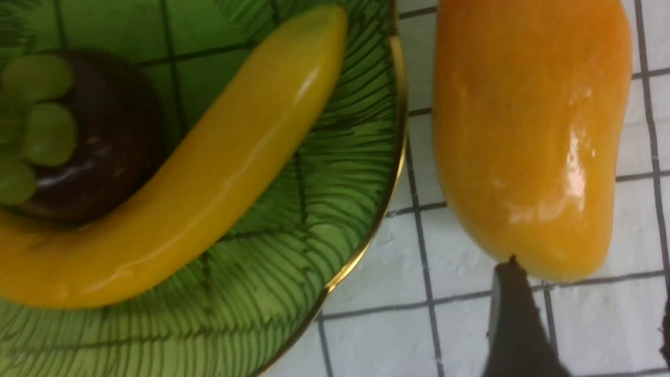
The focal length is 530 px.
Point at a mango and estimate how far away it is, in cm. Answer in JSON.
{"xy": [533, 60], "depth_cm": 17.7}
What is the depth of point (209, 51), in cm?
24.4
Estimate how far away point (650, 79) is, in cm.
22.2
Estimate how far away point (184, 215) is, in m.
0.21
